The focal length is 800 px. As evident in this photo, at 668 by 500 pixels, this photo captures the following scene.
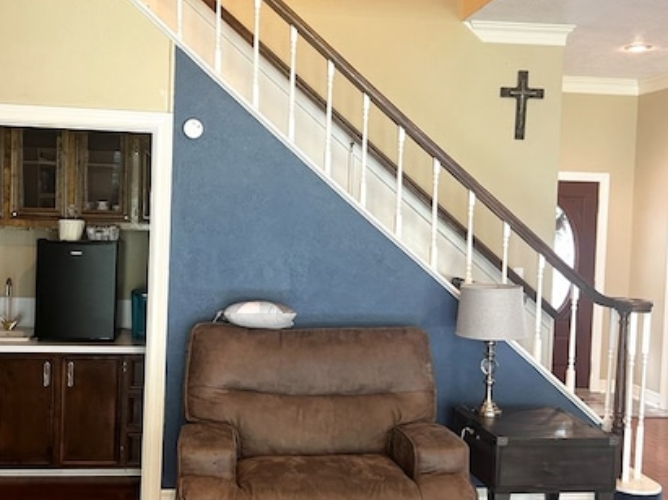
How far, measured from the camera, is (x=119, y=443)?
14.3 feet

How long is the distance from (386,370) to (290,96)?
1.63 metres

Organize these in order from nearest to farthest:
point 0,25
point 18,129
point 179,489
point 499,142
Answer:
1. point 179,489
2. point 0,25
3. point 18,129
4. point 499,142

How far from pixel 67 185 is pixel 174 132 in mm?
1012

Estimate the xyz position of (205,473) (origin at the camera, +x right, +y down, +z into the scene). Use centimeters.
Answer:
(-51, 89, 318)

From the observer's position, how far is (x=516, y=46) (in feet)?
17.2

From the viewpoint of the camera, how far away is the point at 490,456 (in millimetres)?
3642

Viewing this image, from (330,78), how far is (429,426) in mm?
1772

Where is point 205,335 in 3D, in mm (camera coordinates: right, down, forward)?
(-602, 400, 3726)

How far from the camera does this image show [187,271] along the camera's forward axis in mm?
3992

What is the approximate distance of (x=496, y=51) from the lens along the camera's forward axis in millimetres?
5229

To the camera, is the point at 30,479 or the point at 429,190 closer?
the point at 30,479

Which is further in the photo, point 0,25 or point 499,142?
point 499,142

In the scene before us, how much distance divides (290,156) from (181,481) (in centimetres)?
169

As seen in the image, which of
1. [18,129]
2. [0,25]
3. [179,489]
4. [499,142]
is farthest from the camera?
[499,142]

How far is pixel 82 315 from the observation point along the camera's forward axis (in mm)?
4402

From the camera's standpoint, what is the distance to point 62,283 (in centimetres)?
442

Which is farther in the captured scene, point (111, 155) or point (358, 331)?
point (111, 155)

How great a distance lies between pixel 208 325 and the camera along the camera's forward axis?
3.79m

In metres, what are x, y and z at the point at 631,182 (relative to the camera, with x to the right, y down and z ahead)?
(2.59, -0.59, 7.18)

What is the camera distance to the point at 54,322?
173 inches

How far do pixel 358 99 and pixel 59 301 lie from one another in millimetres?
2211

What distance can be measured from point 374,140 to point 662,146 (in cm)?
295
